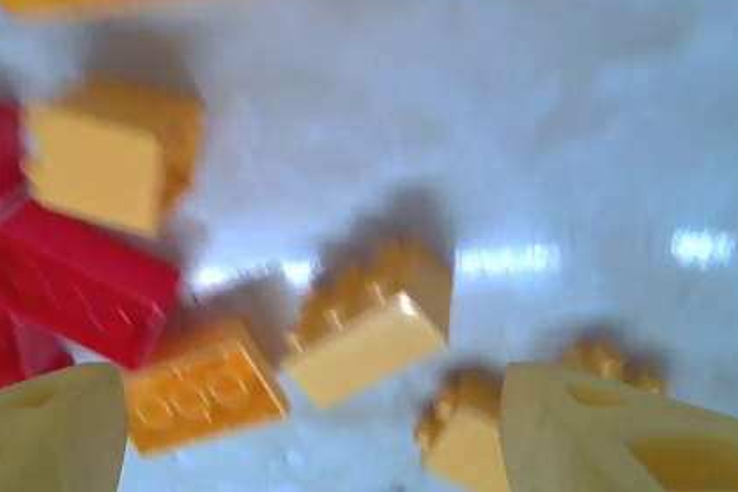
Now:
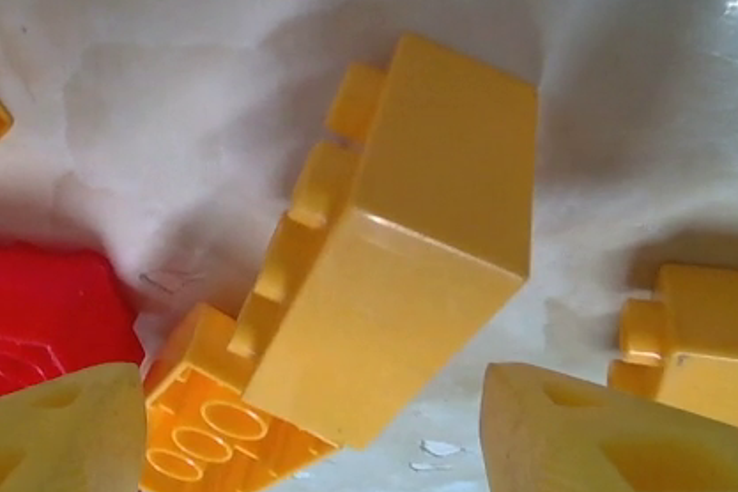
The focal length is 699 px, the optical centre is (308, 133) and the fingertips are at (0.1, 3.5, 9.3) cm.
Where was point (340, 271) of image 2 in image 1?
[380, 321]
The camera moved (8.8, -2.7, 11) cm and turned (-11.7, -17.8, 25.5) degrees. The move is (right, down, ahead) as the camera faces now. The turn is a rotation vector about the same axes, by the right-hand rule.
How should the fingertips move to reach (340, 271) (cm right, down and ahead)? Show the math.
Same point in image 1: (380, 321)
Lens distortion: small
Without the rotation = (380, 321) rotated by (11.7, 17.8, -25.5) degrees = (652, 86)
Parallax in x = 652 − 340 = 312 px
Pixels from centre = 652 − 308 = 344 px
Depth = (focal length × move right − pixels from centre × move ahead) ÷ parallax = (699 × 8.8 − 344 × 11) ÷ 312 = (6151.2 − 3784) ÷ 312 = 2367.2 ÷ 312 = 7.6 cm
Right of the camera = (x − centre x) × depth ÷ focal length = (340 − 308) × 7.6 ÷ 699 = 0.3 cm
Down from the camera = (y − centre y) × depth ÷ focal length = (271 − 133) × 7.6 ÷ 699 = 1.5 cm
Offset = (right, down, depth) − fingertips = (0.3, 1.5, 7.6) − (0.1, 3.5, 9.3) = (0.2, -2.0, -1.7) cm
Between the fingers? no
